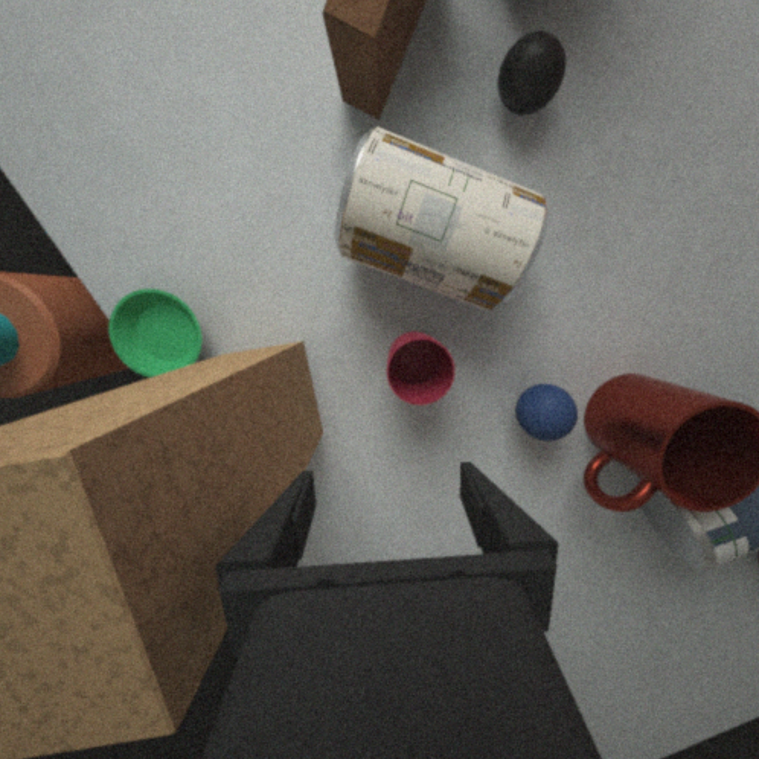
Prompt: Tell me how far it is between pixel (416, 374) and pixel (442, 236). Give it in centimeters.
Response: 11.0 centimeters.

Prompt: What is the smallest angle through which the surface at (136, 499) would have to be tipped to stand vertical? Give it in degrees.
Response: 0°.

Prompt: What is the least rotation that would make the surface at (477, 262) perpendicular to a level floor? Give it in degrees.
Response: 61°.

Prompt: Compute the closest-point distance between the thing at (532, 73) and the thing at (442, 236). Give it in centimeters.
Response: 5.4 centimeters.

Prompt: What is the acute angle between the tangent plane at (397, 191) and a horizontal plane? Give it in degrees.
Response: 0°.

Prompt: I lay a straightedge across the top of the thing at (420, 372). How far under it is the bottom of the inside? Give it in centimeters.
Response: 4.7 centimeters.

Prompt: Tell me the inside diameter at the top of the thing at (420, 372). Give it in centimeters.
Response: 4.1 centimeters.

